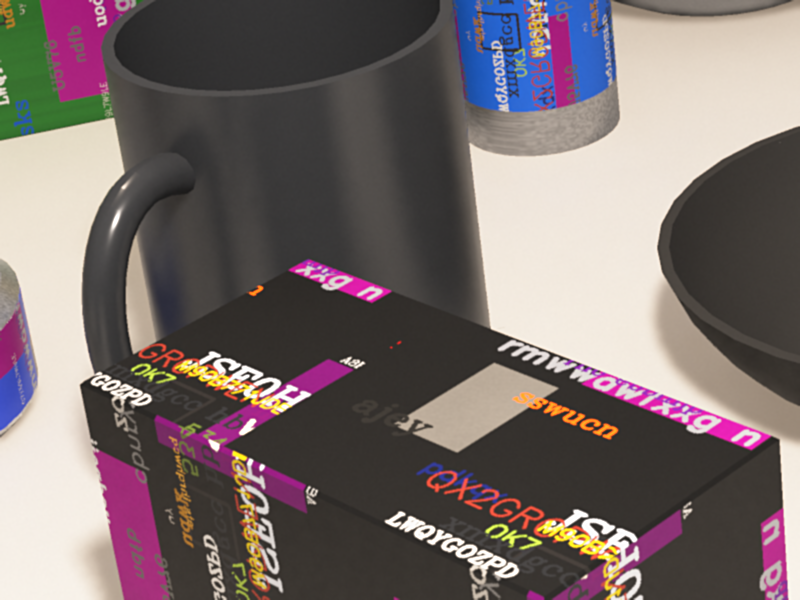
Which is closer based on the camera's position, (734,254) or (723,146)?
(734,254)

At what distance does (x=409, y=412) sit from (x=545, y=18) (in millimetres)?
282

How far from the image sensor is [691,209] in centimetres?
64.4

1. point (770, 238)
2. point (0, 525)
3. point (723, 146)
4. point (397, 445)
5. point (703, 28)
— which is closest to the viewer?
point (397, 445)

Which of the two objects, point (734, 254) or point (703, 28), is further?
point (703, 28)

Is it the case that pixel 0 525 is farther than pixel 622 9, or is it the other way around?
pixel 622 9

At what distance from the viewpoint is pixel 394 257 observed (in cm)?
59.0

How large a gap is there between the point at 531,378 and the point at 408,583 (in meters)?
0.06

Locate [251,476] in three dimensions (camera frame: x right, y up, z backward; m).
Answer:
(-0.028, -0.034, -0.480)

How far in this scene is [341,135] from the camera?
1.873 feet

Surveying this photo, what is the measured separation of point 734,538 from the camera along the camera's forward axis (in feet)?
1.52

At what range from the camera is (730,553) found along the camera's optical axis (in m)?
0.46

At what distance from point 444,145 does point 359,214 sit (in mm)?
29

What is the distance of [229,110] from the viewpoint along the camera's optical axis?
56.6 centimetres

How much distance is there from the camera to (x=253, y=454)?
0.48 meters

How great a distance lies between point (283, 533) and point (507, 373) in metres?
0.06

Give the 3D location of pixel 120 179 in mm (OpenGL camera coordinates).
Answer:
(-63, 27, -568)

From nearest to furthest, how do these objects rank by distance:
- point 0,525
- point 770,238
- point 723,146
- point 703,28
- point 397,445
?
point 397,445 → point 0,525 → point 770,238 → point 723,146 → point 703,28

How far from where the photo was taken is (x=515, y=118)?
0.76m

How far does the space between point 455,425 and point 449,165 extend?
5.03 inches

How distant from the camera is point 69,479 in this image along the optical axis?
634 mm

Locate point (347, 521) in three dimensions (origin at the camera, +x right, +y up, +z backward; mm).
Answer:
(-10, -41, -462)

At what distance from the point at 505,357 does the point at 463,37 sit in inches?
10.81
